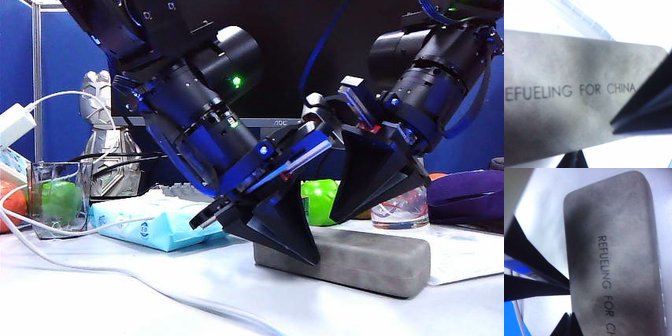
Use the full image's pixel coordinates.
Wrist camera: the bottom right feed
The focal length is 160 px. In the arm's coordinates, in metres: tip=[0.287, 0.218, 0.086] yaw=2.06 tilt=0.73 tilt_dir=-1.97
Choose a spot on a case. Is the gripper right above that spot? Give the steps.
Case: at (620, 248)
Going straight down, the gripper lands at: (588, 302)
Gap right in the image ≈ 0.024 m
Gap up in the image ≈ 0.039 m
Image right, in the arm's axes = (cos(yaw), sin(yaw)) = (cos(2.06), sin(2.06)) = (-0.470, 0.883)
Image up, in the arm's axes = (-sin(yaw), cos(yaw)) = (-0.883, -0.470)
Move = gap right * image right + gap up * image up = 0.024 * (-0.470, 0.883) + 0.039 * (-0.883, -0.470) = (-0.046, 0.003) m
New position = tip + move = (0.287, 0.218) + (-0.046, 0.003) = (0.241, 0.221) m
Length of the move = sqrt((-0.046)^2 + 0.003^2) = 0.046 m
Lined up (within 0.02 m)? 0.046 >= 0.02, so no
